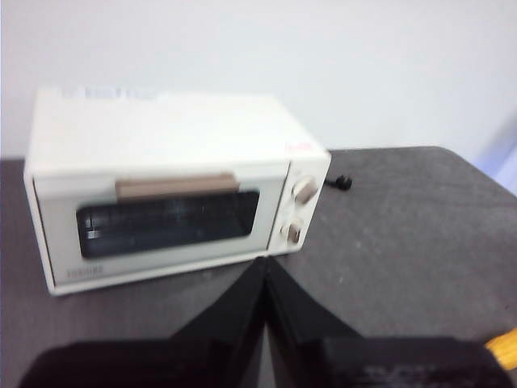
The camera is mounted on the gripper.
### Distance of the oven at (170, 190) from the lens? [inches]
approximately 15.8 inches

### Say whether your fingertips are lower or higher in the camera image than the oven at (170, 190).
lower

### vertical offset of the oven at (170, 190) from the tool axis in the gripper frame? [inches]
2.6 inches down

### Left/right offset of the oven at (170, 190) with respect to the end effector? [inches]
4.1 inches to the left

